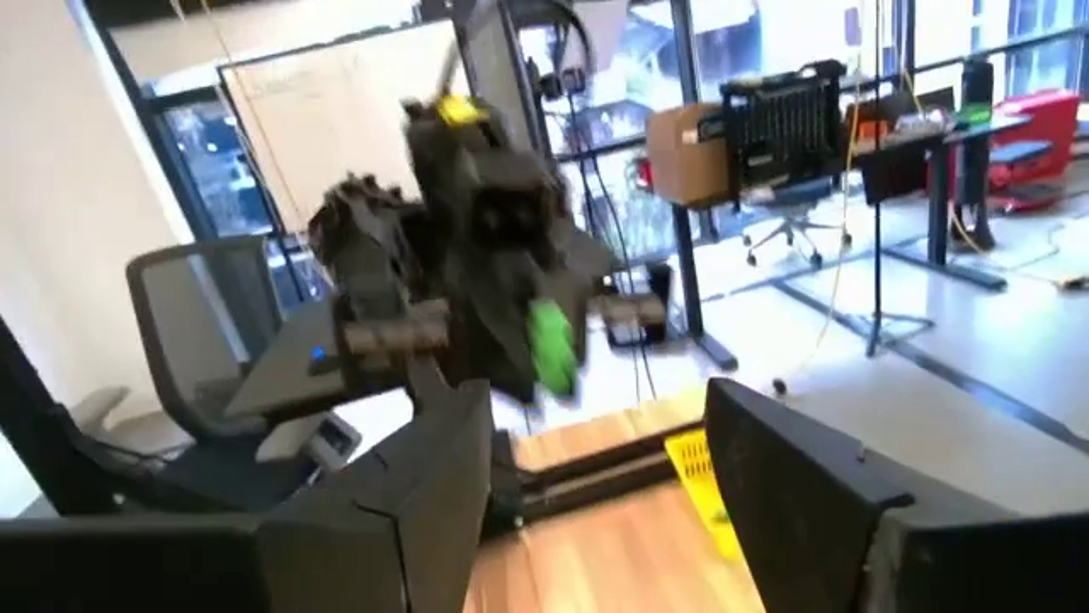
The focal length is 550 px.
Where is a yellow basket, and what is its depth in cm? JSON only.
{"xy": [686, 445], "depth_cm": 65.4}
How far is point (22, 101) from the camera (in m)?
2.719
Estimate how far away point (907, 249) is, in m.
3.221
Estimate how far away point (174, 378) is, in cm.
153.9
